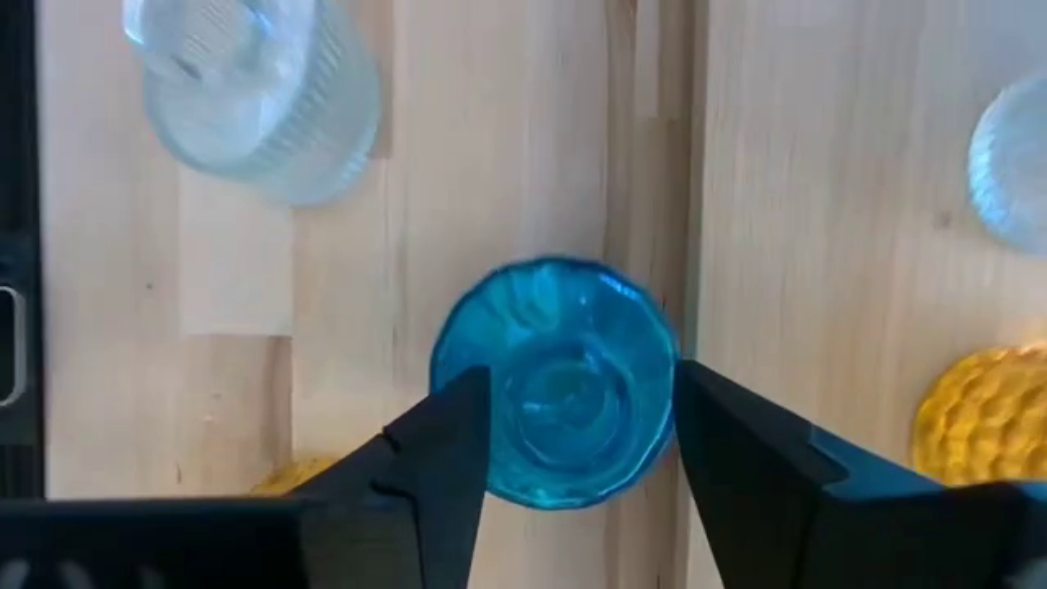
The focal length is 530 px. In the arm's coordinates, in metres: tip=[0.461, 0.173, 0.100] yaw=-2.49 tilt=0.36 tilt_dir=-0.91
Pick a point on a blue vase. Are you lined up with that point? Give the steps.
Blue vase: at (557, 382)
Going straight down, the gripper lands at: (584, 383)
Error right in the picture ≈ -0.005 m
Error up in the picture ≈ 0.000 m
Picture right, in the arm's axes = (cos(yaw), sin(yaw)) = (cos(-2.49), sin(-2.49)) = (-0.795, -0.606)
Picture up, in the arm's axes = (-sin(yaw), cos(yaw)) = (0.606, -0.795)
Move = error right * picture right + error up * picture up = -0.005 * (-0.795, -0.606) + 0.000 * (0.606, -0.795) = (0.004, 0.003) m
Target = tip + move = (0.461, 0.173) + (0.004, 0.003) = (0.465, 0.176) m
Length of the move = sqrt(0.004^2 + 0.003^2) = 0.005 m
Lined up (within 0.02 m)? 0.005 < 0.02, so yes
